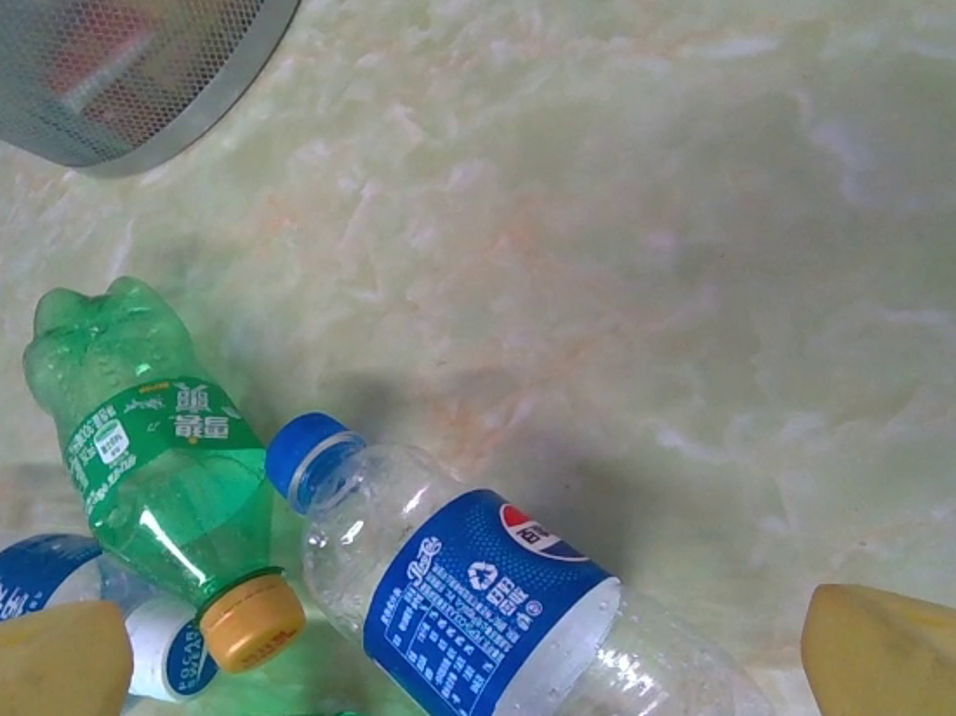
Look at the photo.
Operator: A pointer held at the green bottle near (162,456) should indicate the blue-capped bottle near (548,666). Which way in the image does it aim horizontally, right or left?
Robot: right
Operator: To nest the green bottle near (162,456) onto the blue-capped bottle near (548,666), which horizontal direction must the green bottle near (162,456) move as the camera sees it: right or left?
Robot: right
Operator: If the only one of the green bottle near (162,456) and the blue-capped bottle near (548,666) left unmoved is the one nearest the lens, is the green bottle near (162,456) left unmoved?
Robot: no
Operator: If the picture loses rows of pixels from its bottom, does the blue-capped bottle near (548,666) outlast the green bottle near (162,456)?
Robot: no
